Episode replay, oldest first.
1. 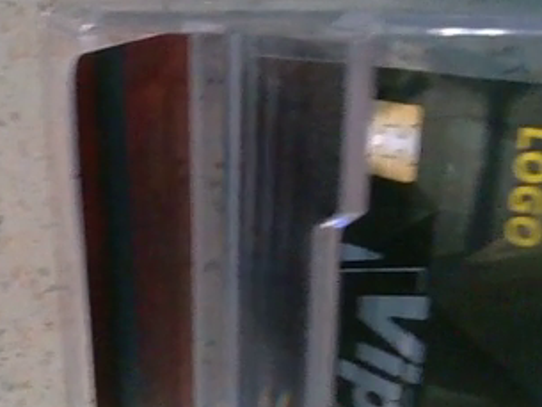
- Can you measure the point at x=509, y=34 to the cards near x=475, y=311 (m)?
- Around 0.065 meters, point to point.
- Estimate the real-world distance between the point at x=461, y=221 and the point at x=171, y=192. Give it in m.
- Best guess: 0.048 meters.
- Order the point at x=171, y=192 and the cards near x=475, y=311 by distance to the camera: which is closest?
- I'd say the cards near x=475, y=311.
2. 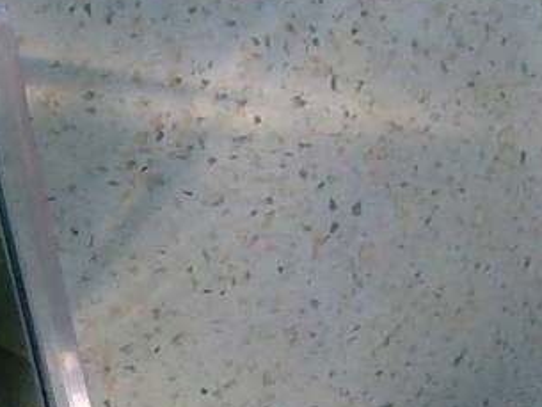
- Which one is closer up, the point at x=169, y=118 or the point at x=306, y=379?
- The closer one is the point at x=169, y=118.
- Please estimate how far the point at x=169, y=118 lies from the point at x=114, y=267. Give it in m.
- roughly 0.038 meters
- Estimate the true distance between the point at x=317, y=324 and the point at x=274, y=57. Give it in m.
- Roughly 0.078 meters.
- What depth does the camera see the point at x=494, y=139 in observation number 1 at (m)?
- Its depth is about 0.089 meters.
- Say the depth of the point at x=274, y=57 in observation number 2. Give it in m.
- Roughly 0.175 meters from the viewpoint.
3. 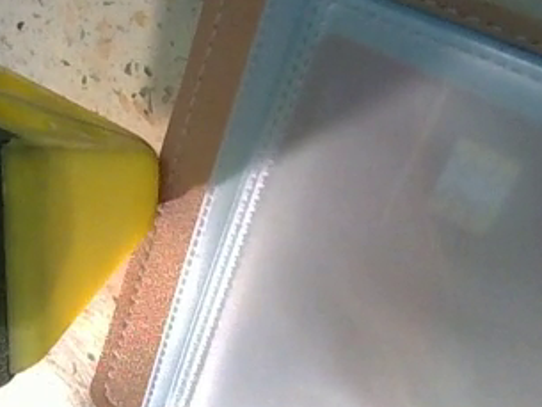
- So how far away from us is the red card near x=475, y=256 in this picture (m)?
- It's about 0.092 meters away.
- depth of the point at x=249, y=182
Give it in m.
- It's 0.109 meters away.
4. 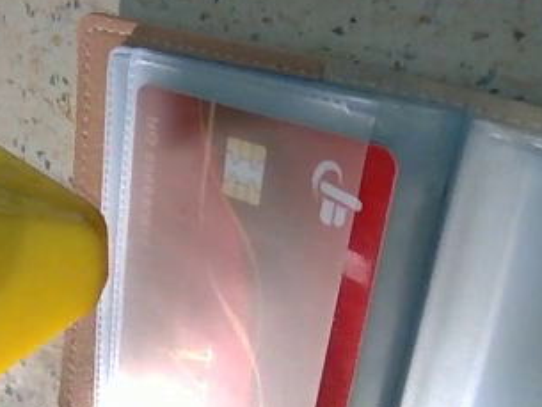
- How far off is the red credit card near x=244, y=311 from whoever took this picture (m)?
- That's 0.129 meters.
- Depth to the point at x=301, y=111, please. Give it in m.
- Roughly 0.113 meters.
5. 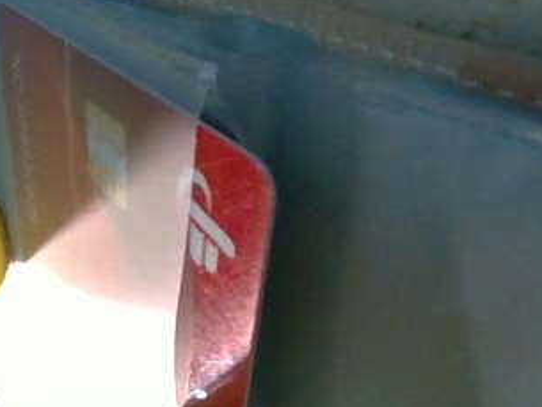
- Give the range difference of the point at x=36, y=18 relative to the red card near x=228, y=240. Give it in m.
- The gap is 0.023 meters.
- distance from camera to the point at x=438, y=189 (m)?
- I'd say 0.068 meters.
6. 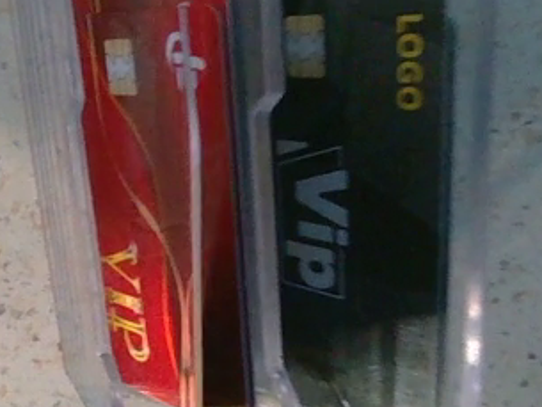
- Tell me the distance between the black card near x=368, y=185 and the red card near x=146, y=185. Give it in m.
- My estimate is 0.043 meters.
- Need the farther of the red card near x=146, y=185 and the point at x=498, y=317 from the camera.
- My answer is the point at x=498, y=317.
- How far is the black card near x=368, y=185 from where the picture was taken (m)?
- The depth is 0.124 meters.
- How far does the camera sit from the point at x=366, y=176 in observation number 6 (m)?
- That's 0.123 meters.
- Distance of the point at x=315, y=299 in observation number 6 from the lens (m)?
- Around 0.135 meters.
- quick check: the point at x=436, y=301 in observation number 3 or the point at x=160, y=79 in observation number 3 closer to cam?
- Going with the point at x=436, y=301 in observation number 3.
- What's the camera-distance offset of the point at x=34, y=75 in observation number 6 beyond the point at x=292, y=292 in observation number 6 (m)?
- 0.022 meters more distance.
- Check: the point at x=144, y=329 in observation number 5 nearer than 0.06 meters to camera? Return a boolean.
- False
